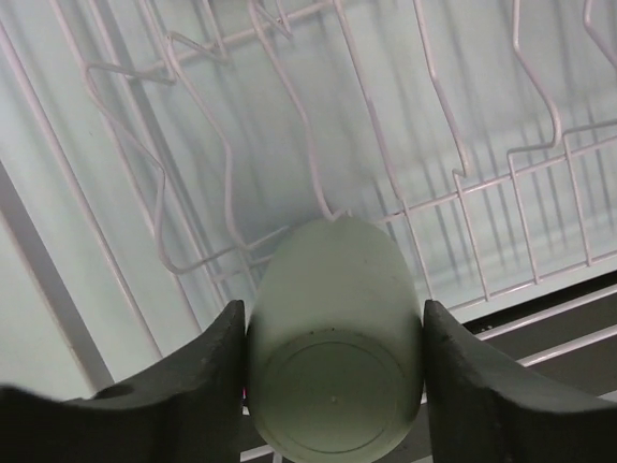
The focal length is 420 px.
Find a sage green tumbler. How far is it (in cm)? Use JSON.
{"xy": [335, 375], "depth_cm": 11.3}
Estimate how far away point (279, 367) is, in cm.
11.2
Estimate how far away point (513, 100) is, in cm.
23.6
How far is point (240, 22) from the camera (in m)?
0.219
